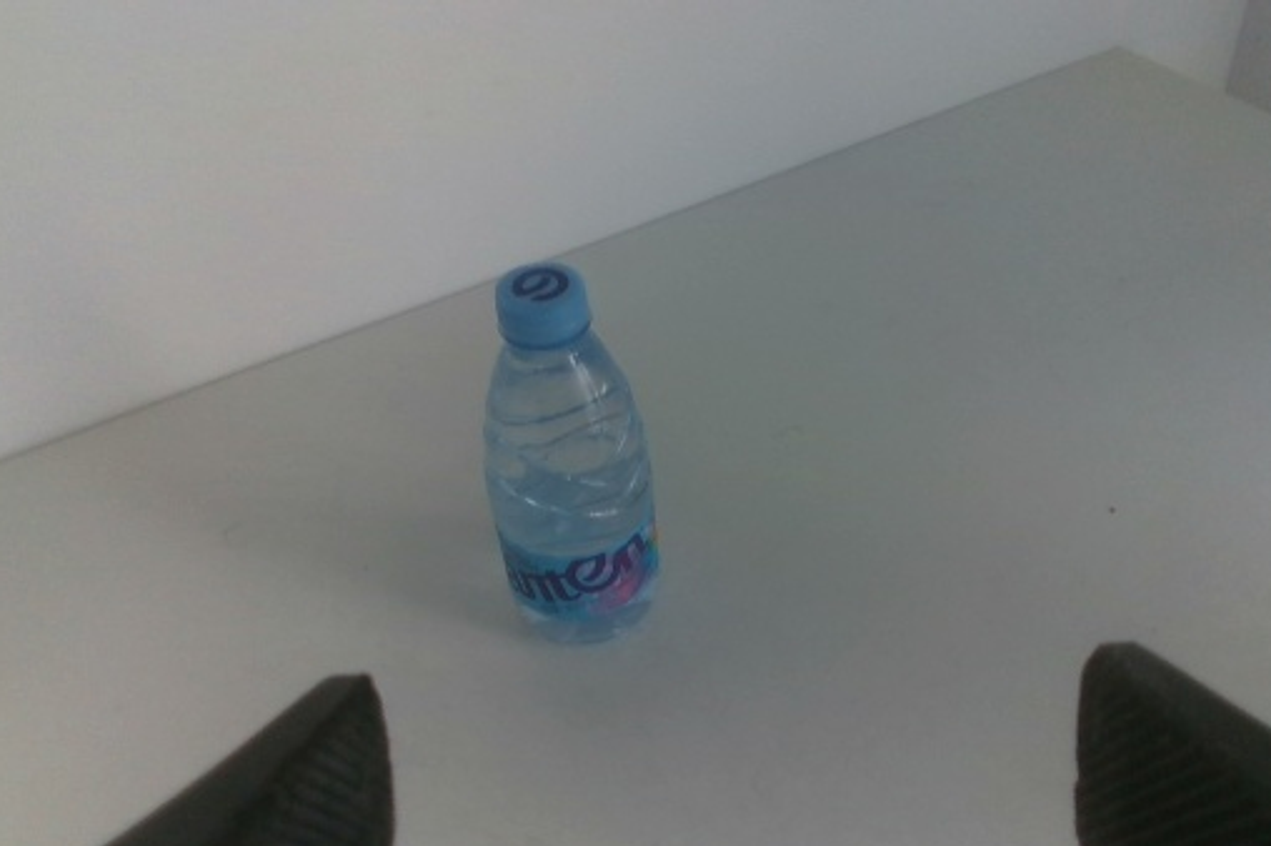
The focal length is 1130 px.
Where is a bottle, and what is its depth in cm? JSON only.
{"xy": [566, 439], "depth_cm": 40.8}
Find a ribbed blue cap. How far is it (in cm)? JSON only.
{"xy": [544, 311], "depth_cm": 38.3}
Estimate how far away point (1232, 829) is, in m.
0.09
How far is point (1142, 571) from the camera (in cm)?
48.3
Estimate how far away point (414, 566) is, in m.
0.51
